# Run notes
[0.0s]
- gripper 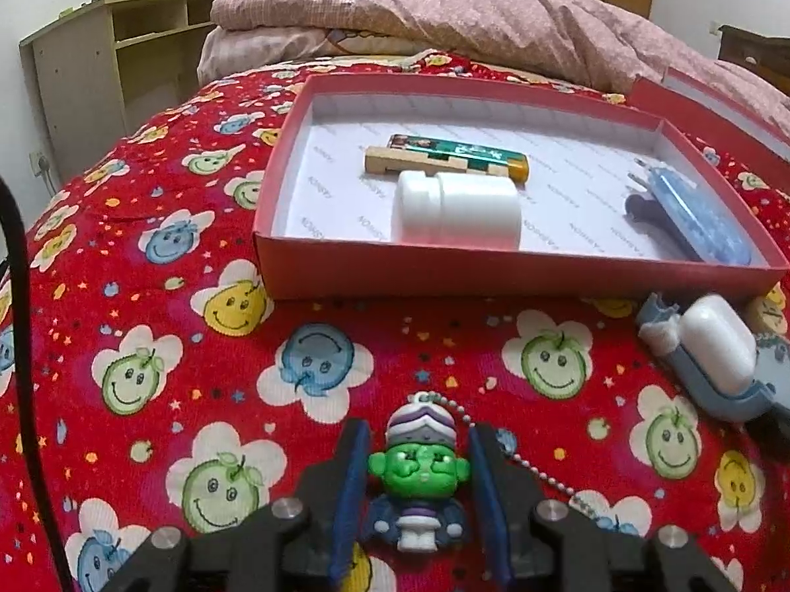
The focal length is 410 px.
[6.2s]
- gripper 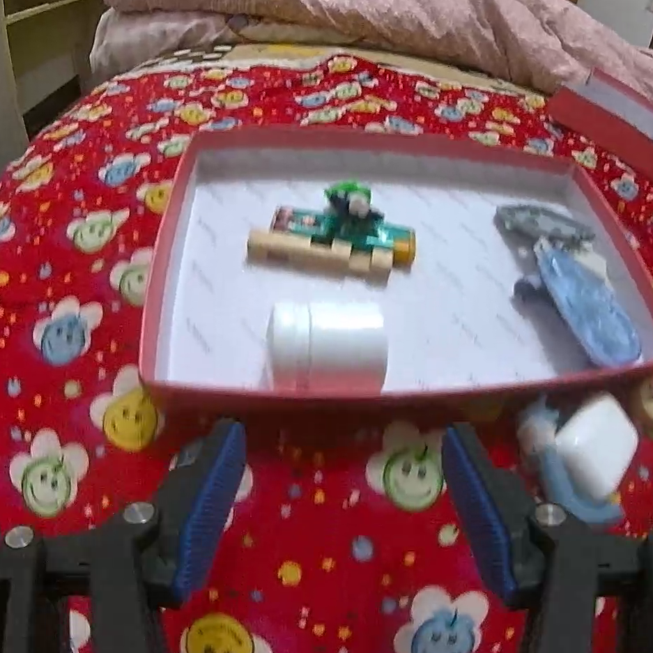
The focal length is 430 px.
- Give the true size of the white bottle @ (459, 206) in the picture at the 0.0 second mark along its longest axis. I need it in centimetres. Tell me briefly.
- Probably 4.4 centimeters.
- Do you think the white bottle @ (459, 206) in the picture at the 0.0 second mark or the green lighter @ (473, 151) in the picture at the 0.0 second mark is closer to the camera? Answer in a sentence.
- That would be the white bottle.
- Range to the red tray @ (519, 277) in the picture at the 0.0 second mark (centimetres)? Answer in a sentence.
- I'd say 14.5 centimeters.
